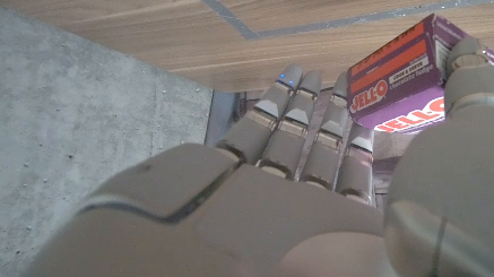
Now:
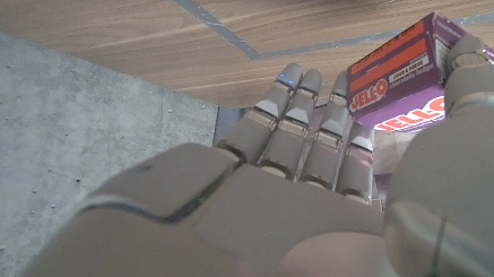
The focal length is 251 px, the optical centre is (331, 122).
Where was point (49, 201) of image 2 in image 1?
[40, 175]
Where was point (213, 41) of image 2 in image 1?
[206, 17]
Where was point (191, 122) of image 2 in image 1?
[185, 104]
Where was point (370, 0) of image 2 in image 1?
out of view
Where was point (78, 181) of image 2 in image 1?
[70, 157]
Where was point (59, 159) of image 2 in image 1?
[50, 134]
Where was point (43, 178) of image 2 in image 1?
[34, 151]
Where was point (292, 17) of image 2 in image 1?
out of view
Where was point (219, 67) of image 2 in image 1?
[214, 46]
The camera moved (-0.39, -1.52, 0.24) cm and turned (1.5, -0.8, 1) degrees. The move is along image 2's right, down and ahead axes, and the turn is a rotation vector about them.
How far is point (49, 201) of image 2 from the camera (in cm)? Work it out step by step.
Same point in image 1: (40, 175)
Lens distortion: small, but non-square pixels can throw off triangulation
Depth by eye ≈ 30.9 cm
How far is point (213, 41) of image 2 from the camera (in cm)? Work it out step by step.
Same point in image 1: (206, 17)
Lens distortion: small, but non-square pixels can throw off triangulation
Depth by eye ≈ 31.5 cm
